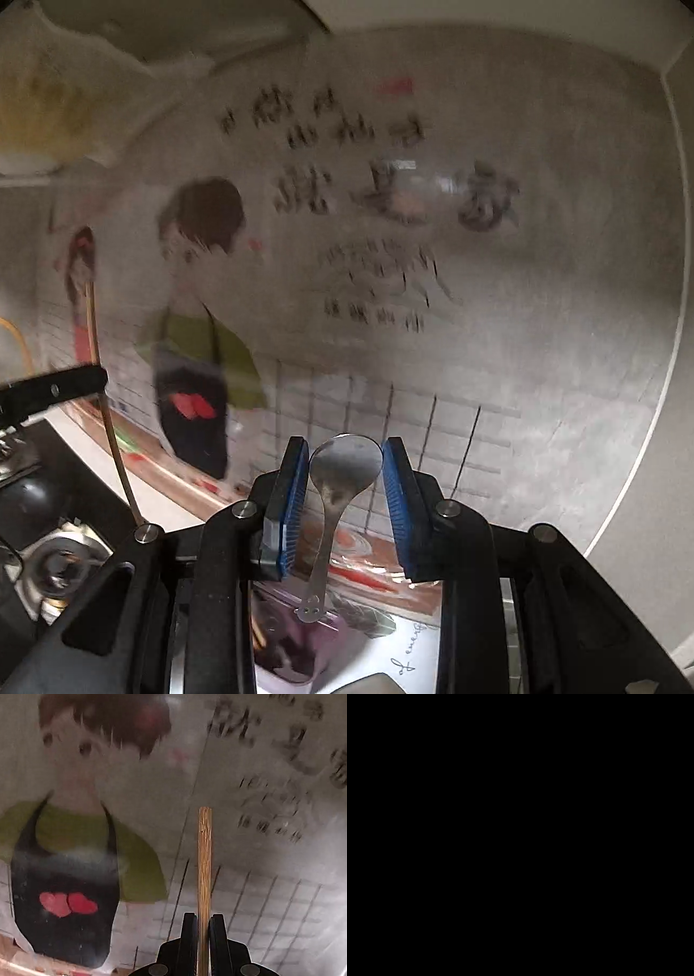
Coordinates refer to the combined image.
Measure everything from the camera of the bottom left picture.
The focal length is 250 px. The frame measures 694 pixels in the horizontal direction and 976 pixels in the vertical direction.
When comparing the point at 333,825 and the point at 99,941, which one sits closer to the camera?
the point at 333,825

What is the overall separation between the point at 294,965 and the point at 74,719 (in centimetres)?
50.3

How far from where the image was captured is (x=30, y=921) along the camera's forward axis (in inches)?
12.57

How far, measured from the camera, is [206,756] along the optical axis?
277 millimetres

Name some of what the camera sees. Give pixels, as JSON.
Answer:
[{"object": "upright wooden chopstick", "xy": [204, 864]}]

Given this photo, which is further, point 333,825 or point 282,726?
point 333,825

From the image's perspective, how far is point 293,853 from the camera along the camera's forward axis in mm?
311

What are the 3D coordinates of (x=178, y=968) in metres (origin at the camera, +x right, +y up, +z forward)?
(0.001, -0.046, 0.079)

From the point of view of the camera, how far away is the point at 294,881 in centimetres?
32.1

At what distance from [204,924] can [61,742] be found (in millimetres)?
263

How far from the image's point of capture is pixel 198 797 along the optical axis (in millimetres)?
288

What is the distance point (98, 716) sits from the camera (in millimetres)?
261

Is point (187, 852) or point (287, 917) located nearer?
point (187, 852)

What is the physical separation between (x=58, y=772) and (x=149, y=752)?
11.1 centimetres

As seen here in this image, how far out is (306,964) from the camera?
1.199 ft

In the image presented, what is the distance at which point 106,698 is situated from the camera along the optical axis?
256 millimetres

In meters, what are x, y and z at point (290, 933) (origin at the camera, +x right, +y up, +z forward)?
(0.183, -0.155, 0.344)

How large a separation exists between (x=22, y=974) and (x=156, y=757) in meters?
0.41
